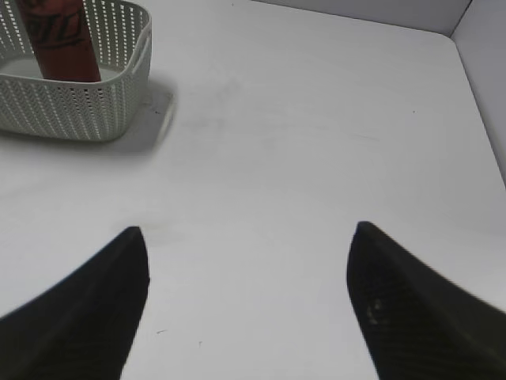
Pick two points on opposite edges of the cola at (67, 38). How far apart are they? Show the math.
Real size ~ 5.3 cm
Edge pixels: (33, 46), (89, 33)
Size in pixels = sqrt((89 - 33)**2 + (46 - 33)**2) = 57 px
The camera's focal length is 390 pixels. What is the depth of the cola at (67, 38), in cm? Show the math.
Distance = focal length * real size / size in pixels = 390 * 5.3 / 57 = 36.3 cm
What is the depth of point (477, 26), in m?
0.586
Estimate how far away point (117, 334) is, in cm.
9.5
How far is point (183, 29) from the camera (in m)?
0.583
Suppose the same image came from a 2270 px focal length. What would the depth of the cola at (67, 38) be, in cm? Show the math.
Distance = focal length * real size / size in pixels = 2270 * 5.3 / 57 = 211.1 cm
